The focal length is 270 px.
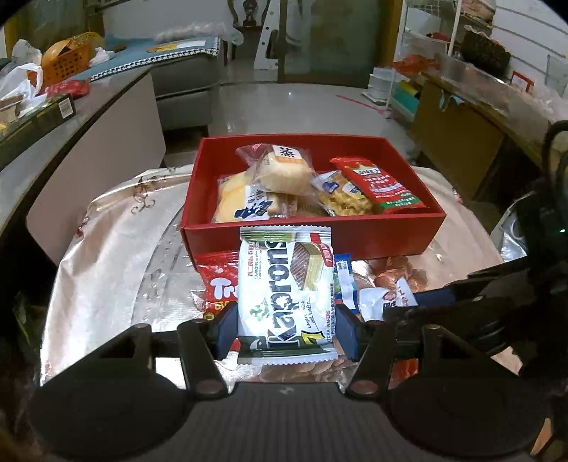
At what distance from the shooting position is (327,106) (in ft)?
4.307

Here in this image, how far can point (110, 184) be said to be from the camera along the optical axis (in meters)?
0.402

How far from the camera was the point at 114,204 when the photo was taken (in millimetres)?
319

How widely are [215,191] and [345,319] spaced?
0.980ft

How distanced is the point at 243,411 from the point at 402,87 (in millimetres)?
1411

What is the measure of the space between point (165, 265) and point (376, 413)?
27.9cm

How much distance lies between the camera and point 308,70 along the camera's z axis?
5.174ft

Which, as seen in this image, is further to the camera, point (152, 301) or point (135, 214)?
point (135, 214)

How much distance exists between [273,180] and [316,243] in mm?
152

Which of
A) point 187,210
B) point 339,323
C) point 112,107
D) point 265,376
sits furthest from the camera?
point 112,107

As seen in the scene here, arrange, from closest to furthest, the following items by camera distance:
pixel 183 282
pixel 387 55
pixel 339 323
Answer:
pixel 339 323 < pixel 183 282 < pixel 387 55

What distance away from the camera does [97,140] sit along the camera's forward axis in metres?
0.339

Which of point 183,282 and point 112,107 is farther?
point 112,107

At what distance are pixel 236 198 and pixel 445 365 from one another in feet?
0.938

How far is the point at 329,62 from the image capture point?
1.526 meters

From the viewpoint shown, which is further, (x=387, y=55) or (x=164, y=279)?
(x=387, y=55)

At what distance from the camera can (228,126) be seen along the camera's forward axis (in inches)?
42.83

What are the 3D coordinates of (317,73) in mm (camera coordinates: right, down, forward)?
(228, -1240, 1591)

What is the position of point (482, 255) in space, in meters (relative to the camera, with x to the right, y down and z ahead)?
(0.298, 0.013, 0.319)

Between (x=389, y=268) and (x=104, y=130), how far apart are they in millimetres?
511

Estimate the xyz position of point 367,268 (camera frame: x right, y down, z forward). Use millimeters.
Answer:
(94, 25, 294)

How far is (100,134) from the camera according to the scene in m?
0.346

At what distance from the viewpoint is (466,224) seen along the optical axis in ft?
1.170
